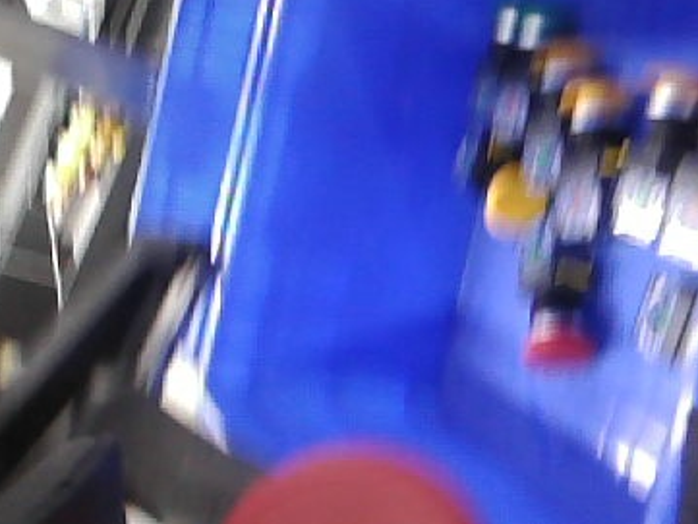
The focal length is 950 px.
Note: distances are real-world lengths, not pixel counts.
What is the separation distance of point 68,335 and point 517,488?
1.185ft

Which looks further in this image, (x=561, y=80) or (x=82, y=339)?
(x=561, y=80)

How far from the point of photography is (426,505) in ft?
0.40

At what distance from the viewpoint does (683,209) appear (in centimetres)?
40.2

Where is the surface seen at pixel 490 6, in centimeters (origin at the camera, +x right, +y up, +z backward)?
(8.7, 15.7, -57.8)

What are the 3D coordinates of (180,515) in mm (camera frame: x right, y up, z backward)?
(-33, -50, -191)

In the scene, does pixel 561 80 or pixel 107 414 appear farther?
pixel 561 80

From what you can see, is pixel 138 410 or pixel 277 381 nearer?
pixel 138 410

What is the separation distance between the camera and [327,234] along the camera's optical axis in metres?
0.59

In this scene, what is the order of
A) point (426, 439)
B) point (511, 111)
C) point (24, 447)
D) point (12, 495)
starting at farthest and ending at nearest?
point (426, 439) → point (511, 111) → point (24, 447) → point (12, 495)

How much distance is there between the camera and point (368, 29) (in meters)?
0.58

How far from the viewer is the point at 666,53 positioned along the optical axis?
0.45m

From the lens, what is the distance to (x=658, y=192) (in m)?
0.42

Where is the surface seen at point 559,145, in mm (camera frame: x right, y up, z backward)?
(110, 60, -491)

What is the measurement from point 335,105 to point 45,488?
0.50m

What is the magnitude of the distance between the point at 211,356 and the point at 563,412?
21.5 cm

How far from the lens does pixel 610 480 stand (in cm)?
45.5

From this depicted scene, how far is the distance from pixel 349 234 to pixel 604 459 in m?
0.22

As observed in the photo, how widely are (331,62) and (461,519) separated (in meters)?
0.48

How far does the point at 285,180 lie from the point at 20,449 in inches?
15.42

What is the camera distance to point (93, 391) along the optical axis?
21.0 cm

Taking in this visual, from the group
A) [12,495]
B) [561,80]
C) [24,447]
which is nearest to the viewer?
[12,495]

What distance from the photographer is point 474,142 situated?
583 millimetres
